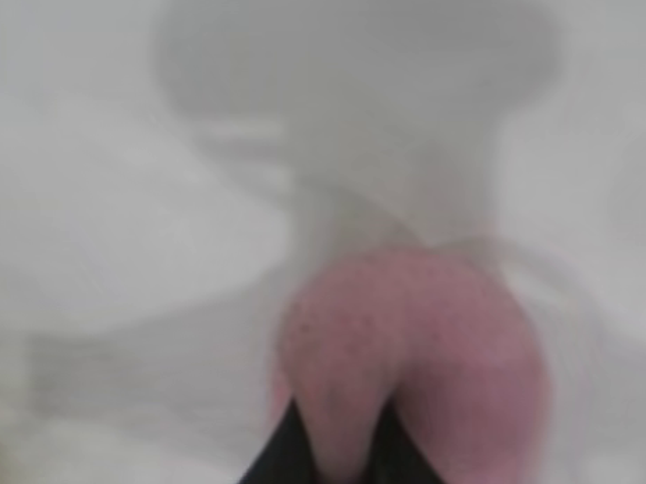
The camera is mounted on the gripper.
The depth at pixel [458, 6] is 7 inches.
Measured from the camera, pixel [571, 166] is 7 inches away.
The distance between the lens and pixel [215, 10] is 7 inches.
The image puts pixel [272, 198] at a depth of 8 inches.
